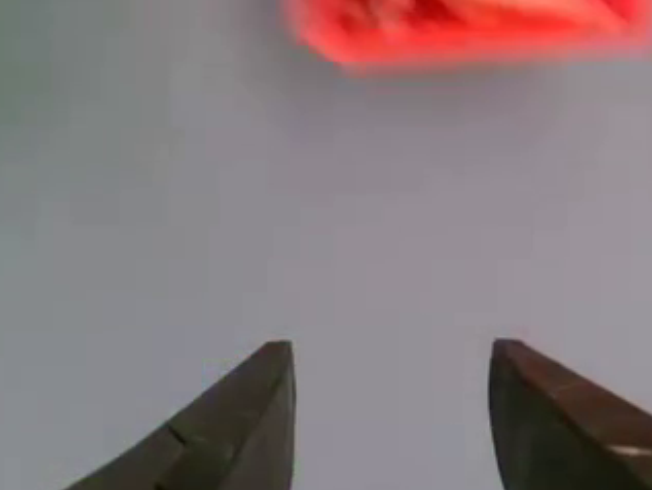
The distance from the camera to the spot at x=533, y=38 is 0.209 metres.
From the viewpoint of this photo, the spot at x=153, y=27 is 0.242 metres away.
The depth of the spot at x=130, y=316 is 0.253 metres.
